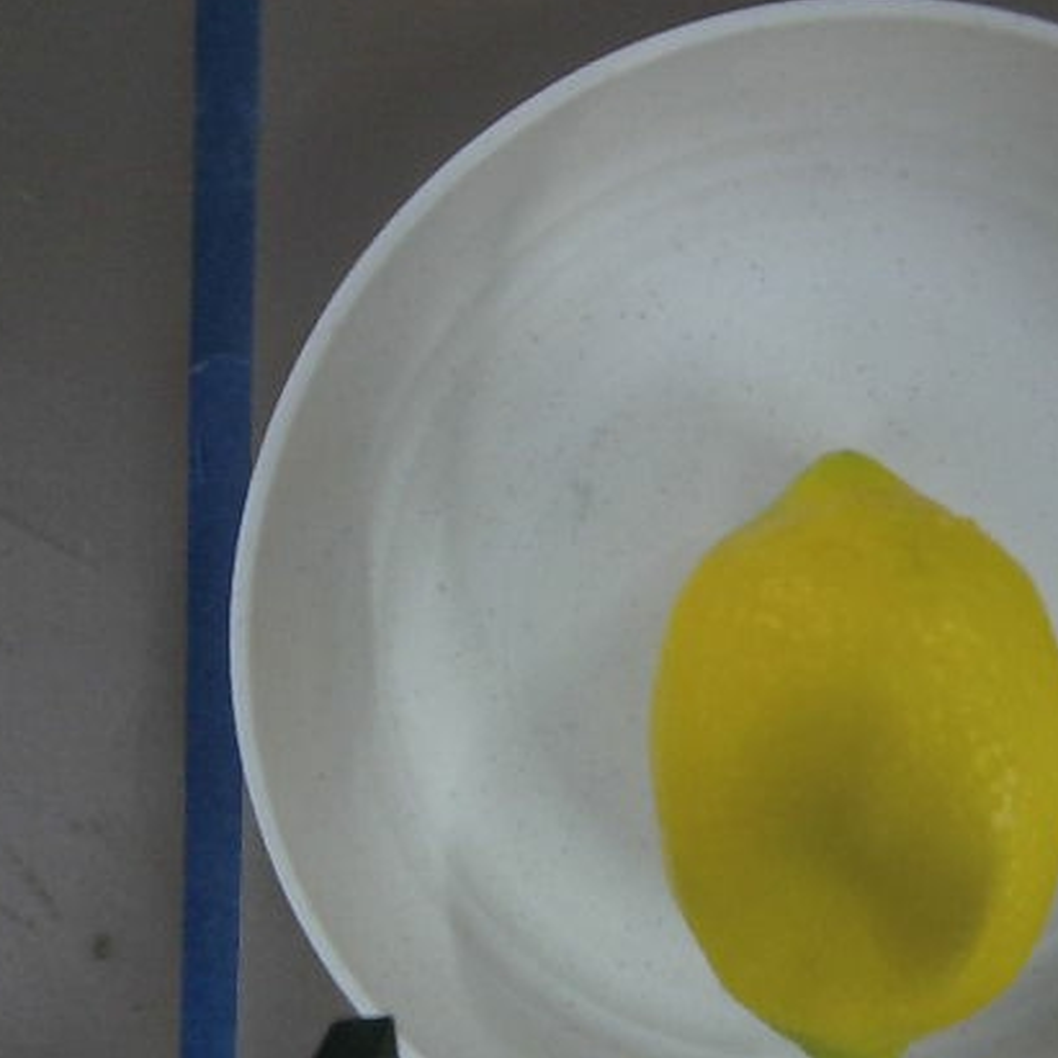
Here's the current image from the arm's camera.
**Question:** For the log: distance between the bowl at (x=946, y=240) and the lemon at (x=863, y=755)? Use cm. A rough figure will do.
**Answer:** about 9 cm

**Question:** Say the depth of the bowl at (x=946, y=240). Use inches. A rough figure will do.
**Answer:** about 8 in

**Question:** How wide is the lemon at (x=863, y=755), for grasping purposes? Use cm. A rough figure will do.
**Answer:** about 7 cm

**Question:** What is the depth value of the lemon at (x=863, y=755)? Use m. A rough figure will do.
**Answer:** about 0.15 m

